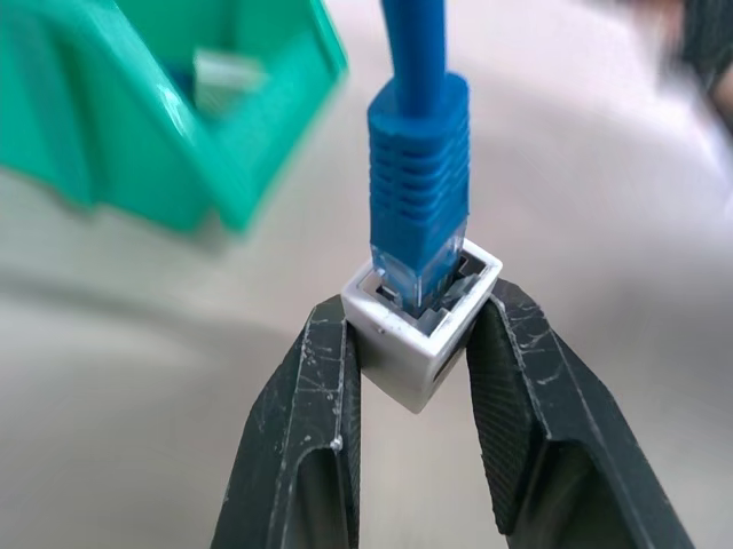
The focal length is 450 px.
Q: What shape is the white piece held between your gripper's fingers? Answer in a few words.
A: Boxy, with square corners
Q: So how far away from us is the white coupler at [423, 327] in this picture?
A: About 0.071 metres
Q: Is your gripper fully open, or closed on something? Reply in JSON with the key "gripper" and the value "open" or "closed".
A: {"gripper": "closed"}
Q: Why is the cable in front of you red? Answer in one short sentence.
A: The cable isn't red; it's blue.
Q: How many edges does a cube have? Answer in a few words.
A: Twelve edges
